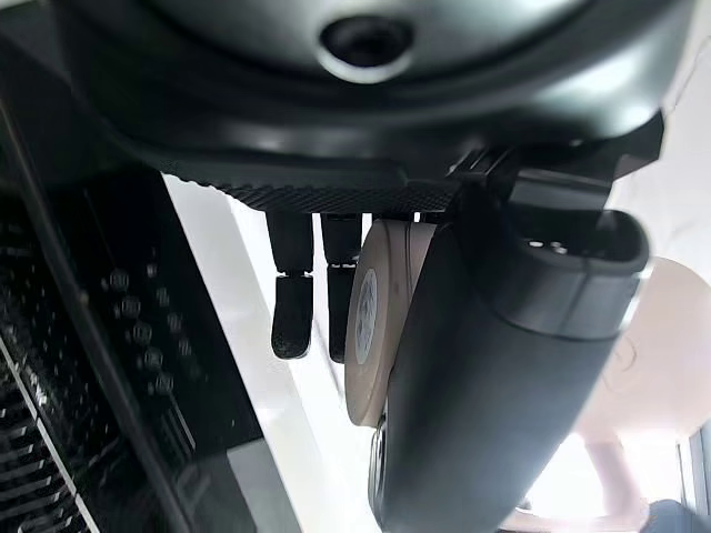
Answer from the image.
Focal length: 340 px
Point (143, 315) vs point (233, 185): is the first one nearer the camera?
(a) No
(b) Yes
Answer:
(a) No
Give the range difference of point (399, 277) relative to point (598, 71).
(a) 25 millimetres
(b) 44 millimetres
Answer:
(b) 44 millimetres
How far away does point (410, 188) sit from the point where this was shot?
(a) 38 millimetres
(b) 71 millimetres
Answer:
(b) 71 millimetres
